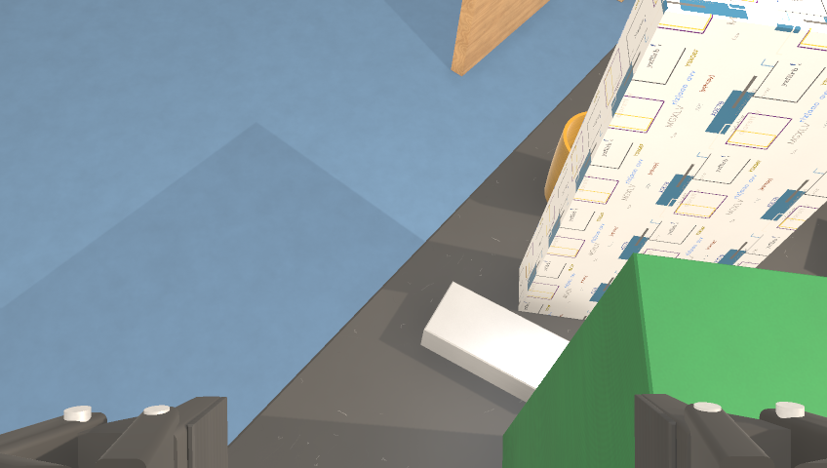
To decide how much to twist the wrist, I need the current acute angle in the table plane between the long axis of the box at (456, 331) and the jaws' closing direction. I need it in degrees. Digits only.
29

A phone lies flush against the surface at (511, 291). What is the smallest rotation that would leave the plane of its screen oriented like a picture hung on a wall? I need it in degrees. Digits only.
90

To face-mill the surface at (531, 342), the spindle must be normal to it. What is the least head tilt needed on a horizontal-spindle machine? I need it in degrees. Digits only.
90

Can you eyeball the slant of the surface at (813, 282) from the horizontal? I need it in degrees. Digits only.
0

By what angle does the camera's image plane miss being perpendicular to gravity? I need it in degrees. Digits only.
34

